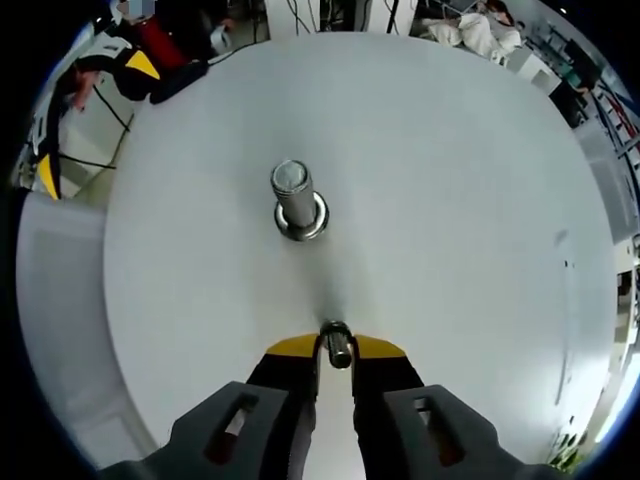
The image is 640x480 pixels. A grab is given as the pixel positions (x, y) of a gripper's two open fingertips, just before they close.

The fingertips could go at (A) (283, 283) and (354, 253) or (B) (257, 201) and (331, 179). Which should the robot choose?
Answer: B

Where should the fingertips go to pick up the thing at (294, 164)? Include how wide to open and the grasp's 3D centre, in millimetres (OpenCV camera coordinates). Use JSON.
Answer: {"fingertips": [[264, 216], [332, 194]], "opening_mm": 41, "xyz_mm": [-17, -22, 119]}

